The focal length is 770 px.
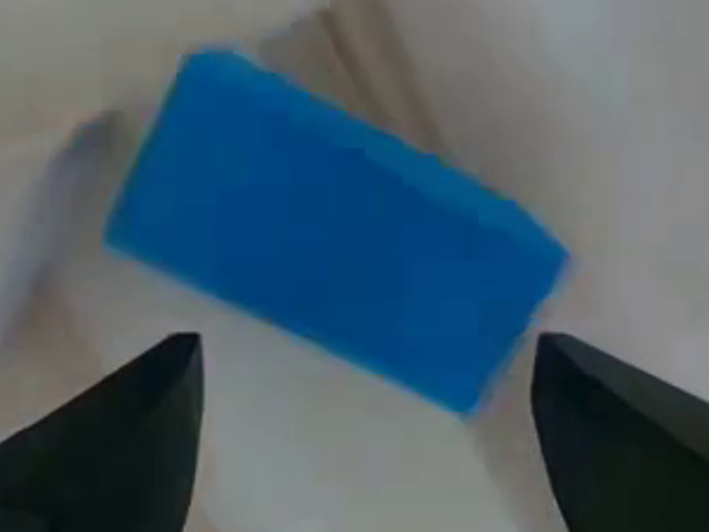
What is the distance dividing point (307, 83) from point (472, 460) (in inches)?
3.13

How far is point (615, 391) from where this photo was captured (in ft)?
0.285

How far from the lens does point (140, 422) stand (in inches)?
2.98

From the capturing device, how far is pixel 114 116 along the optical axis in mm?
128

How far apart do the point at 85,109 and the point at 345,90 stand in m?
0.044

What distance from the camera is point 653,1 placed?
127 millimetres

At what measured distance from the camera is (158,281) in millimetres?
138

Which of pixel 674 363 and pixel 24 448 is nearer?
pixel 24 448

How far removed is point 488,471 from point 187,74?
0.098 metres

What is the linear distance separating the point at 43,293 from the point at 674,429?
10.8 centimetres

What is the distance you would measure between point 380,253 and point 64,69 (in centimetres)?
6.3

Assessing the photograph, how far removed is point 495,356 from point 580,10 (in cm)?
5.9

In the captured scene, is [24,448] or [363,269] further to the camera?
[363,269]

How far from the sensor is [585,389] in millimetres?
91

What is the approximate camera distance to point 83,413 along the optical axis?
0.252 ft

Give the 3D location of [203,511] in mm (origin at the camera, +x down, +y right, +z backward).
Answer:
(50, -31, -155)

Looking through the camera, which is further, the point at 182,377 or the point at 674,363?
the point at 674,363

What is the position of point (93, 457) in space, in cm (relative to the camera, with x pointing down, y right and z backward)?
(1.7, -2.4, -6.8)

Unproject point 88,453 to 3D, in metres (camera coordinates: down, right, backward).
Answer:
(0.017, -0.024, -0.069)

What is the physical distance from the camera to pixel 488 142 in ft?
0.436

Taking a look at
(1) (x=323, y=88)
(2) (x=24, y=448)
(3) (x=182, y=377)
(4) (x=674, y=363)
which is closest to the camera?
(2) (x=24, y=448)

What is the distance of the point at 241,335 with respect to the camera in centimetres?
14.2

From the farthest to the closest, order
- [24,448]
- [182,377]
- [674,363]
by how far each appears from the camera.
[674,363] → [182,377] → [24,448]
